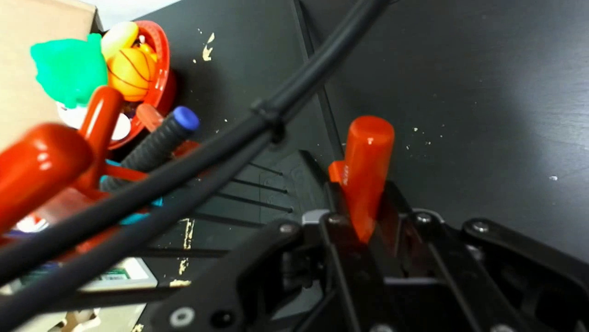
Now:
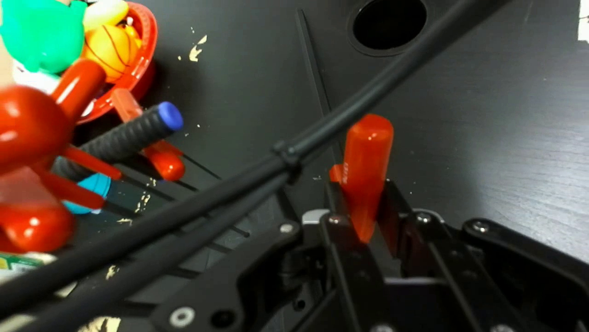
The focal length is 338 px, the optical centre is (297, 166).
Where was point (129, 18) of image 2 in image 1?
[141, 36]
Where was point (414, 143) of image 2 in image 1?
[435, 86]
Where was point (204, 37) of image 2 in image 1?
[212, 34]
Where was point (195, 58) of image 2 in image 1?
[208, 57]
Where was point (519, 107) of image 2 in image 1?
[542, 19]
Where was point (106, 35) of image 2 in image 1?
[124, 58]
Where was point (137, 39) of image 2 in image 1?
[153, 54]
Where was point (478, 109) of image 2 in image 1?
[497, 32]
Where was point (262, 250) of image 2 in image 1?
on the gripper
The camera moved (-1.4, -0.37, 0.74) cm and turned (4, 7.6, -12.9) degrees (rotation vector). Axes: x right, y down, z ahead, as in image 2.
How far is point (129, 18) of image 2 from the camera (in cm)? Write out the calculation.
Match in image 1: (141, 36)
Lens distortion: small
With the camera's turn undone = (141, 36) rotated by (-4, -7.6, 12.9) degrees = (121, 17)
Shift in x = 121 - 129 = -8 px, too small to triangulate
Depth: about 42.0 cm
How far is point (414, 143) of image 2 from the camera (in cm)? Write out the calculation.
Match in image 1: (435, 86)
Lens distortion: small
With the camera's turn undone = (435, 86) rotated by (-4, -7.6, 12.9) degrees = (395, 139)
Shift in x = 395 - 414 = -19 px
Pixels from centre = 395 - 297 = 98 px
Depth = (focal length * move right - pixels from centre * move ahead) / shift = (338 * (-1.4) - 98 * 0.74) / (-19) = (-473.2 - 72.52) / (-19) = -545.72 / (-19) = 28.7 cm
